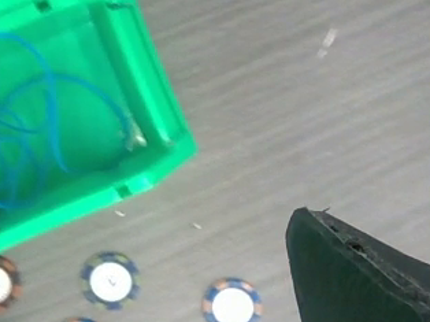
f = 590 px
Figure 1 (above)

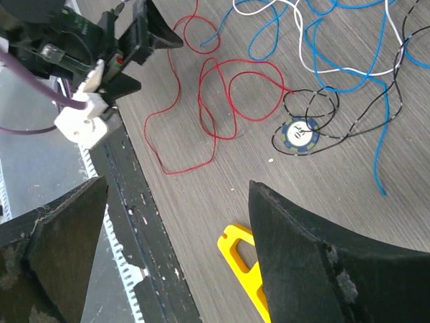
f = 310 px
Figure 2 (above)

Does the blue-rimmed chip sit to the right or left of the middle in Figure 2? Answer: right
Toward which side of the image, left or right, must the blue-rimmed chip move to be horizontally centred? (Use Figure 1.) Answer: right
